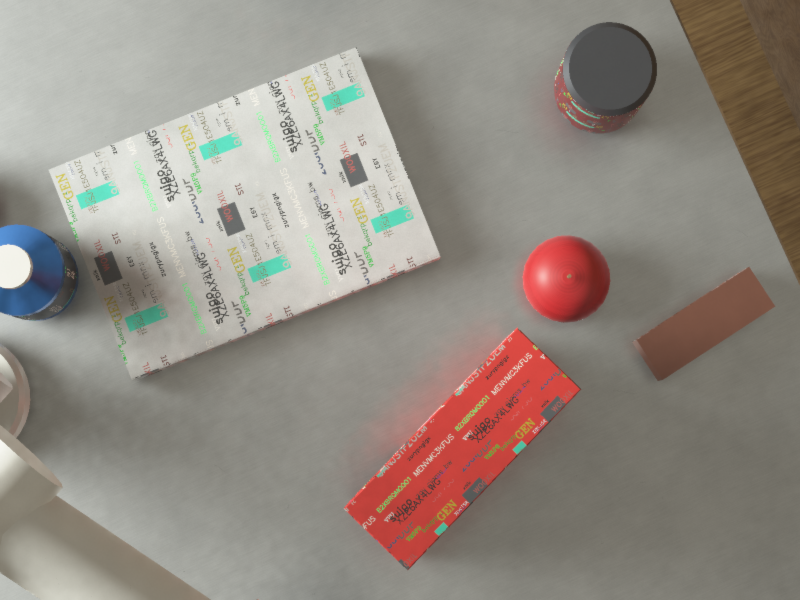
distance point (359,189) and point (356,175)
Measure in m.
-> 0.01 m
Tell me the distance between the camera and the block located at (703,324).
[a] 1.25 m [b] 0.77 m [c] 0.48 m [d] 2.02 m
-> d
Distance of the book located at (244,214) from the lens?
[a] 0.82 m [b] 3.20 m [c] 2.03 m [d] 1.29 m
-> c
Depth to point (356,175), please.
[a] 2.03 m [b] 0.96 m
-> a
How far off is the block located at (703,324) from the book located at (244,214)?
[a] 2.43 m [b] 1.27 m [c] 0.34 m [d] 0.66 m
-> c
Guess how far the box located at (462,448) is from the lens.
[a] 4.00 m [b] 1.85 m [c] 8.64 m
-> b
